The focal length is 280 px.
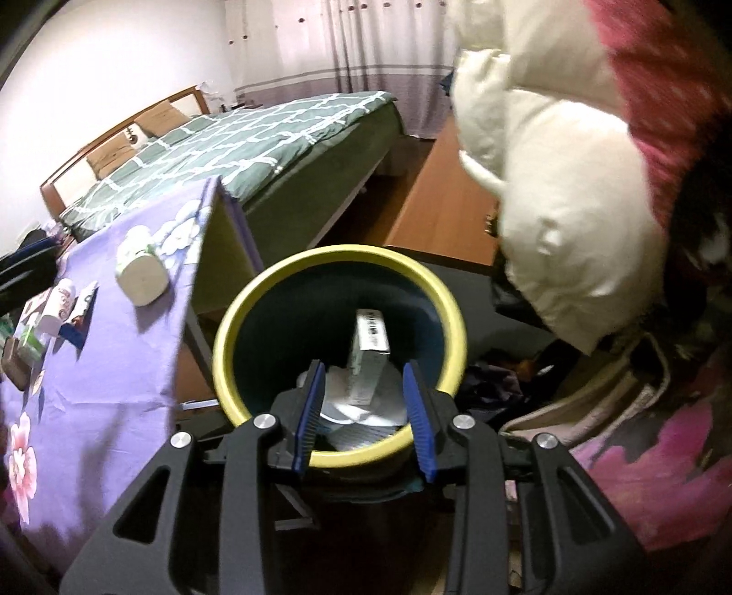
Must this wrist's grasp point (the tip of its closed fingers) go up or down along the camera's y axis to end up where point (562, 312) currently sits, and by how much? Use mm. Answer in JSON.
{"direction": "up", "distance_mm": 29}

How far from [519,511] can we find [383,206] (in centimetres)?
173.9

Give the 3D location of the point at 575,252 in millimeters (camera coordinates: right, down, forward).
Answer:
(93, -20, 95)

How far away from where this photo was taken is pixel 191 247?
274 millimetres

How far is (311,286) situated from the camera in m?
0.330

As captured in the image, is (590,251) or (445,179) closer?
(590,251)

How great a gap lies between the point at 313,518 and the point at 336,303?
0.620m

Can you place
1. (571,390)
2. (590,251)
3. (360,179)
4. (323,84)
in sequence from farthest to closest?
1. (323,84)
2. (360,179)
3. (571,390)
4. (590,251)

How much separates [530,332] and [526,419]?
1.145ft

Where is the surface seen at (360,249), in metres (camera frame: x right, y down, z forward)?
(-0.003, -0.055, 0.310)

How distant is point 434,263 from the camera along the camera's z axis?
490 millimetres

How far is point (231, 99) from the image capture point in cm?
248.2

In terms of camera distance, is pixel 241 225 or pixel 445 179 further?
pixel 445 179

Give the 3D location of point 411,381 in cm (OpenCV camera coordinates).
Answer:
(1.9, 3.2, 10.5)

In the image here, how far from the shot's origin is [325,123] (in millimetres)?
1121

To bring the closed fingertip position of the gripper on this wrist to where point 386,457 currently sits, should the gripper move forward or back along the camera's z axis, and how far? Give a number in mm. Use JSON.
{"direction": "forward", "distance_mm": 45}

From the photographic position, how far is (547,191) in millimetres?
103

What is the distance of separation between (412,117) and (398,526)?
9.443ft

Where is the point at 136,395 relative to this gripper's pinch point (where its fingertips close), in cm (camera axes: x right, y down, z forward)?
(-18.3, 4.0, 3.2)

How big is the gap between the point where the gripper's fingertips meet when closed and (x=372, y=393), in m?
0.237

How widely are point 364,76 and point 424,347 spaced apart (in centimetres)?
282.4

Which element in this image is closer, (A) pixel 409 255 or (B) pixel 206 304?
(A) pixel 409 255

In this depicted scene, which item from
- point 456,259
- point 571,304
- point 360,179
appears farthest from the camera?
point 360,179

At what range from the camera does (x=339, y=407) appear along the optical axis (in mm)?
353

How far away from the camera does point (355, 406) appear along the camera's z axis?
1.166 feet

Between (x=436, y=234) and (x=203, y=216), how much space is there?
402 mm

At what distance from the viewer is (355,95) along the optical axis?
1.591m
